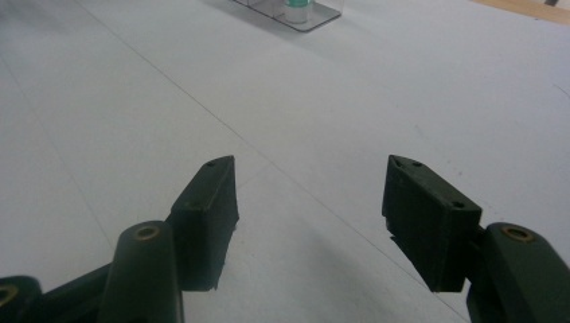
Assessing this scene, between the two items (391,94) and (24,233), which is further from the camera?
(391,94)

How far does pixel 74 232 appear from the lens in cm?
15.1

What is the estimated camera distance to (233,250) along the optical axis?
0.465 ft

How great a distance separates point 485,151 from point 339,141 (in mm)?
89

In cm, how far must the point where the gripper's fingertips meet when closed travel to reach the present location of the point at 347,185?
5.9

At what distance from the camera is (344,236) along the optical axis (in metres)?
0.145

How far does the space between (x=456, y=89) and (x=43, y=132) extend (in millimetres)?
297

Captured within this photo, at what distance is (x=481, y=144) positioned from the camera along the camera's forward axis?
181 millimetres

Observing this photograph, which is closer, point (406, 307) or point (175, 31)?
point (406, 307)

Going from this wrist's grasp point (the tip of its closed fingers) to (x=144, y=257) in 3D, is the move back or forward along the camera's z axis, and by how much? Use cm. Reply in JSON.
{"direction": "back", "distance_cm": 5.3}

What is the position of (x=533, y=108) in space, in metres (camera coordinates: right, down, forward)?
(0.172, -0.036, 0.200)

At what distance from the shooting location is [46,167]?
0.179 meters

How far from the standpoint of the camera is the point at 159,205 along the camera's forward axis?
15.9cm

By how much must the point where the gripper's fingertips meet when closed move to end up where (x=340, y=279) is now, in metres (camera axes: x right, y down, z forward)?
(0.017, 0.047, 0.019)

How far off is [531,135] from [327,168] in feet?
0.442

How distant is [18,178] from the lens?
0.175 metres

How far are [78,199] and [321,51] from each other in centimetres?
21.0

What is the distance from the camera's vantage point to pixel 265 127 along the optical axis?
7.74 inches

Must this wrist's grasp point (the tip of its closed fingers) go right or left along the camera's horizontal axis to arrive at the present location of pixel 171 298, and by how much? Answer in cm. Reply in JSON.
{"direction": "left", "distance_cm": 2.8}

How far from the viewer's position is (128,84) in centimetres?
23.3

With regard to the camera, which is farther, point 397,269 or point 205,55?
point 205,55

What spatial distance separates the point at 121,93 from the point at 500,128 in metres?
0.272

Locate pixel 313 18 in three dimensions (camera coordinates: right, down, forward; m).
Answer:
(0.029, -0.140, 0.286)

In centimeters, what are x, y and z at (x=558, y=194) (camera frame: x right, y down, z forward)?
(14.8, 1.8, 15.7)

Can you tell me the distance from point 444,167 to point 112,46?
0.974 feet

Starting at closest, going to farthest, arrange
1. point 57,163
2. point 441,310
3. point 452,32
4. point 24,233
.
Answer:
point 441,310, point 24,233, point 57,163, point 452,32

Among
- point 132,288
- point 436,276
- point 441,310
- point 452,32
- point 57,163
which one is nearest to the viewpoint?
point 132,288
